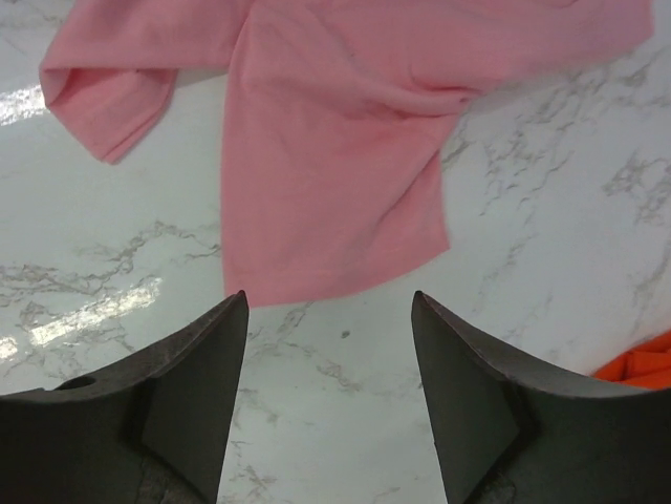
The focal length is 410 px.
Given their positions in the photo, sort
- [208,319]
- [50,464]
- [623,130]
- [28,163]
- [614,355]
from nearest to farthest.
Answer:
1. [50,464]
2. [208,319]
3. [28,163]
4. [623,130]
5. [614,355]

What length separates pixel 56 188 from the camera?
0.232 meters

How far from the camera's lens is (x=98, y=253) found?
24.3cm

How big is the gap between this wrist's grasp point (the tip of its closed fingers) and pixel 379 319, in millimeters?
159

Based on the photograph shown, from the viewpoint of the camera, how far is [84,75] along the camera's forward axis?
21.7 centimetres

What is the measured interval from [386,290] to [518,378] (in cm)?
22.2

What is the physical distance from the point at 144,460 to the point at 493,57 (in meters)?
0.289

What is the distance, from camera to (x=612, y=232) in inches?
14.01

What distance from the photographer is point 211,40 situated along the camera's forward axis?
0.793ft

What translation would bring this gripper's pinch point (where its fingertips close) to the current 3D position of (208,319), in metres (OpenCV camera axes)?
(-0.036, -0.001, -0.027)

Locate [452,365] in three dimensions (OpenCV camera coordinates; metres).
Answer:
(0.030, 0.029, 0.104)

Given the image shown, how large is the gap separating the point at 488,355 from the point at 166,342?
0.254 ft

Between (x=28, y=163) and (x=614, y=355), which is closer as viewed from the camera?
(x=28, y=163)

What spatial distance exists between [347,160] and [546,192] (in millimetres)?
172

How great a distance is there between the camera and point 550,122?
1.057 feet

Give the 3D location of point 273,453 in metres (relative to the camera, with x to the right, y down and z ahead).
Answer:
(-0.043, 0.143, 0.292)

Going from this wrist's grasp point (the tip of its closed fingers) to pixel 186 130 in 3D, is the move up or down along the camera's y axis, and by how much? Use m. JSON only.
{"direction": "up", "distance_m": 0.095}

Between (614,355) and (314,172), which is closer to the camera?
(314,172)

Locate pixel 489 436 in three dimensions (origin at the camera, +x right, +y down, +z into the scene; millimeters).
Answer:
(31, 36, 80)

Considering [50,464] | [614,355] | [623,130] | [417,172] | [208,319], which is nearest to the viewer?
[50,464]

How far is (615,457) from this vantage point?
0.160ft

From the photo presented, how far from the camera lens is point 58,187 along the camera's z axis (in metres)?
0.232

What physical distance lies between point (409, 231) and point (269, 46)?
154 mm

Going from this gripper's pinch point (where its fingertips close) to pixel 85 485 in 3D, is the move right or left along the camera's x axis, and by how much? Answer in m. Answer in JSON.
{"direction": "left", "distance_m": 0.034}

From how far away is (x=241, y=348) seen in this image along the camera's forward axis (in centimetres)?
14.5

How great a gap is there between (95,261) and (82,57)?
11.2 cm

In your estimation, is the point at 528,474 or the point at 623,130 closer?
the point at 528,474
